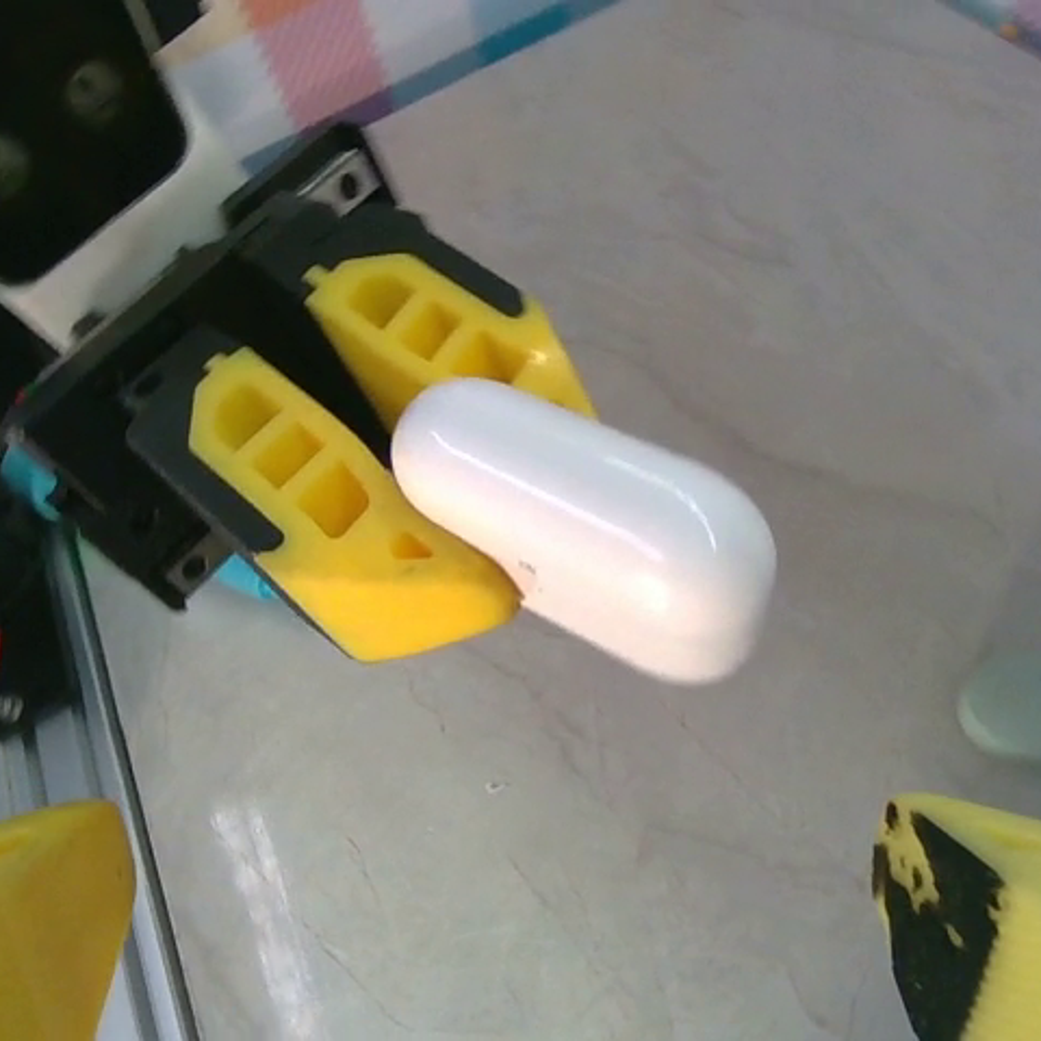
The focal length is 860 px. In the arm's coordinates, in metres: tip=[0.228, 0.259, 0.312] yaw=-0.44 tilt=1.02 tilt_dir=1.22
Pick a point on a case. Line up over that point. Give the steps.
Case: pixel (584, 528)
Spot straight below the gripper: (606, 994)
Offset right in the image ≈ 0.012 m (as if seen from straight overhead; perspective puts the point's pixel left of the landing spot)
Offset up in the image ≈ 0.038 m
Image right, in the arm's axes = (cos(yaw), sin(yaw)) = (cos(-0.44), sin(-0.44)) = (0.905, -0.426)
Image up, in the arm's axes = (-sin(yaw), cos(yaw)) = (0.426, 0.905)
Move = offset right * image right + offset up * image up = 0.012 * (0.905, -0.426) + 0.038 * (0.426, 0.905) = (0.027, 0.029) m
New position = tip + move = (0.228, 0.259) + (0.027, 0.029) = (0.255, 0.288) m
Distance to move = sqrt(0.027^2 + 0.029^2) = 0.040 m
Lined up to begin with (within 0.02 m)? 0.040 >= 0.02, so no
